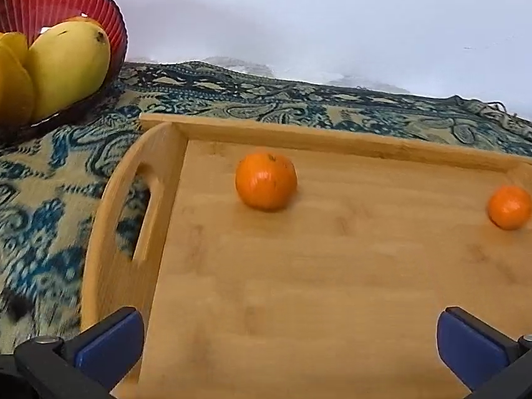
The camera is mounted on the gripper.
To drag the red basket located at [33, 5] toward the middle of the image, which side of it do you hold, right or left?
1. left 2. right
2
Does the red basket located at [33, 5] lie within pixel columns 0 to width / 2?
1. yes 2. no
1
